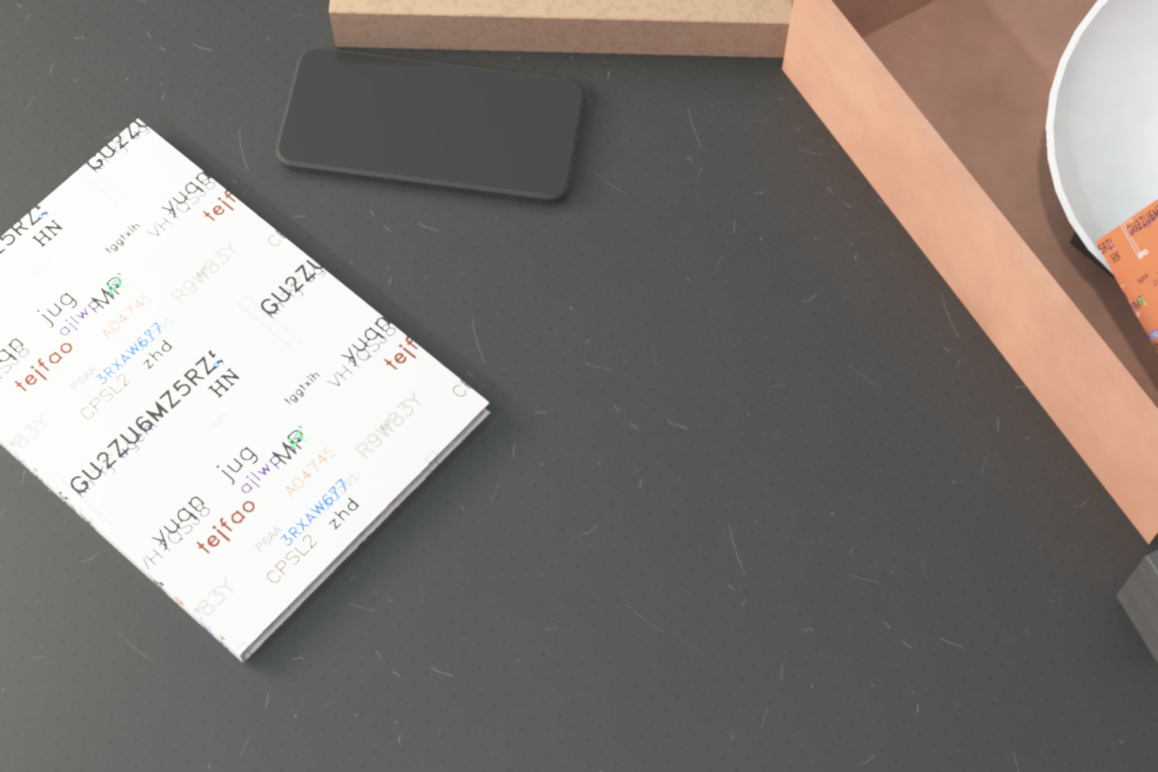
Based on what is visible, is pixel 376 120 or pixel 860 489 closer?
pixel 860 489

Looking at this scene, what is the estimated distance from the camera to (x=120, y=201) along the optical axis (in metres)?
0.951

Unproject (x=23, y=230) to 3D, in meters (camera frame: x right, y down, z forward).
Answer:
(-0.266, -0.075, 0.944)

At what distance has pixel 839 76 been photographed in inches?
37.07

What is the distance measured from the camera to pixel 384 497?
88.5cm

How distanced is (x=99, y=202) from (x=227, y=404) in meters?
0.129

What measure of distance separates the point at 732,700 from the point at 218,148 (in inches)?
14.74

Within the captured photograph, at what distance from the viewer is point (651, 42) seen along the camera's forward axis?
3.253 ft

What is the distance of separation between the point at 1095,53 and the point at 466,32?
0.307m

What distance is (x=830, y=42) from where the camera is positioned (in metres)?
0.931

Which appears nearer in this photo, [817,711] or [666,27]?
[817,711]

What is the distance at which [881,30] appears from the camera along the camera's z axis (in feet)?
3.297

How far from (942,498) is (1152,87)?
0.713 feet

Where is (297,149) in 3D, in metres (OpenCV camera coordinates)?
(-0.139, -0.116, 0.968)

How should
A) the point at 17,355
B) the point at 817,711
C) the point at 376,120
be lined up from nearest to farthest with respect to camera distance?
1. the point at 817,711
2. the point at 17,355
3. the point at 376,120

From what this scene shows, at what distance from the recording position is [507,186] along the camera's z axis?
959mm

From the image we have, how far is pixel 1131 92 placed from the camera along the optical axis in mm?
917

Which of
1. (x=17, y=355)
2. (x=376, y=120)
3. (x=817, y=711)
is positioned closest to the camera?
(x=817, y=711)

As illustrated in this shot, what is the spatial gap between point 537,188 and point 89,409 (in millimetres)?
238

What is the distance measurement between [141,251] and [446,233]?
0.146 meters

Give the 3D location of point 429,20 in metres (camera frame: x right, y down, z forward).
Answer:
(-0.075, -0.182, 0.980)

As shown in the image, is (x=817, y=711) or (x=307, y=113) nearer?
(x=817, y=711)

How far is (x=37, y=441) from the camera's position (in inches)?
35.29
